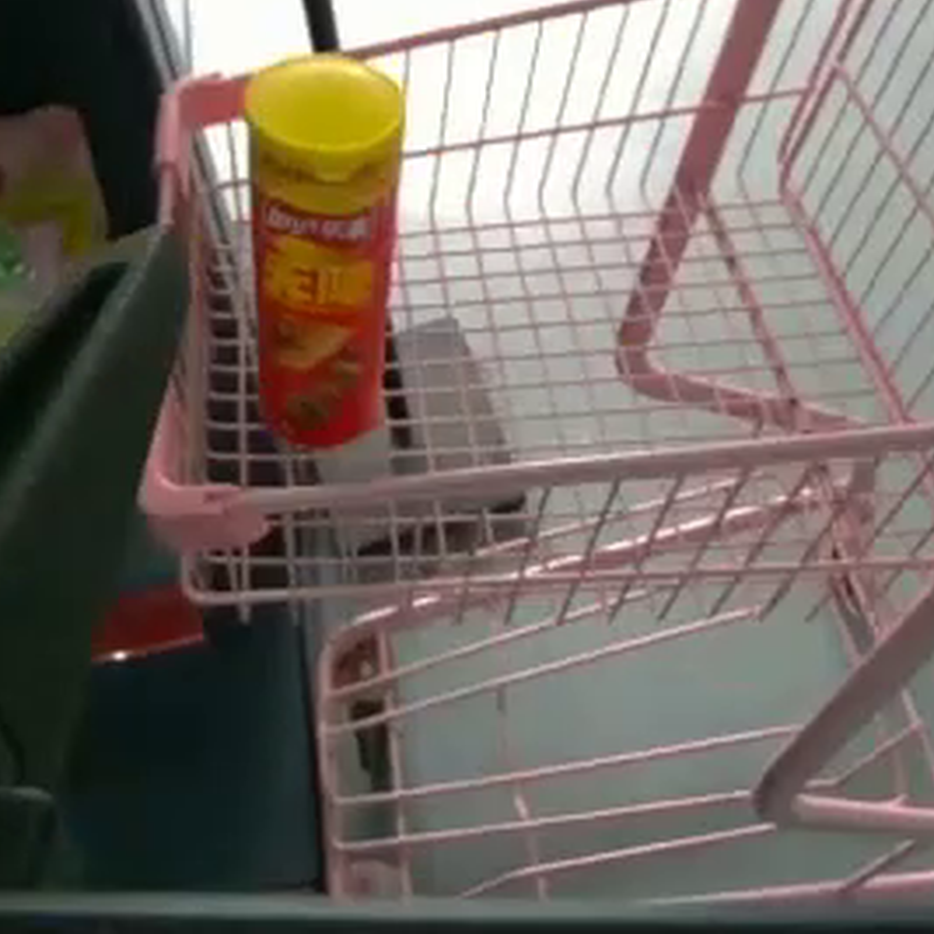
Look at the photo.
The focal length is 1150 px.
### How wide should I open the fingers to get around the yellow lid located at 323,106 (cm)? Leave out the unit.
6.6

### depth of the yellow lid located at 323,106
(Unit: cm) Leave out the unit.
49.0

